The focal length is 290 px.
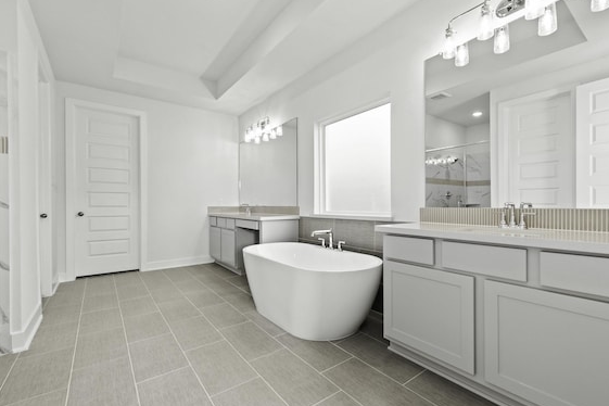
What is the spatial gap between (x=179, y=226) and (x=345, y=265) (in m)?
2.98

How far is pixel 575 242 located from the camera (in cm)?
103

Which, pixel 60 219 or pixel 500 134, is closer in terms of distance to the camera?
pixel 500 134

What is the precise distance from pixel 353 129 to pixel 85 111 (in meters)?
3.45

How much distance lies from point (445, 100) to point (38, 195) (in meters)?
3.35

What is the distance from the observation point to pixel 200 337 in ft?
6.93

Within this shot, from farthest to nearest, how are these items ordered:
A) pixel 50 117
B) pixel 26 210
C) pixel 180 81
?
1. pixel 180 81
2. pixel 50 117
3. pixel 26 210

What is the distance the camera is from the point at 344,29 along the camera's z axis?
241cm

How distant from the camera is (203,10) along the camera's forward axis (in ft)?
8.83

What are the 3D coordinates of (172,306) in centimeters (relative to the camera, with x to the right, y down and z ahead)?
(-124, 98, 275)

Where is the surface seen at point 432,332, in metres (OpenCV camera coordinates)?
(0.71, 0.72, 1.53)

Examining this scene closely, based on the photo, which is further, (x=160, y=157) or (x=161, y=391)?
(x=160, y=157)

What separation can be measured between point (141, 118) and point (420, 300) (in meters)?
4.24

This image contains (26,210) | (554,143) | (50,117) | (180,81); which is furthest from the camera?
(180,81)

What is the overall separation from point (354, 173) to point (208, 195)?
2.72 metres

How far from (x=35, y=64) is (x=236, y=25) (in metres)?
1.72

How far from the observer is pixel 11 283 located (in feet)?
6.40

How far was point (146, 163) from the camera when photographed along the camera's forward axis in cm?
415

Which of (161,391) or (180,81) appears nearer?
(161,391)

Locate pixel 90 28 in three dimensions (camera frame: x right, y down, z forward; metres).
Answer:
(-1.83, -1.50, 2.59)

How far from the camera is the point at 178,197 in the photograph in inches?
175

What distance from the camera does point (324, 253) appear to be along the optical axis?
107 inches

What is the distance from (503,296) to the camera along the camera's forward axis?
49.2 inches
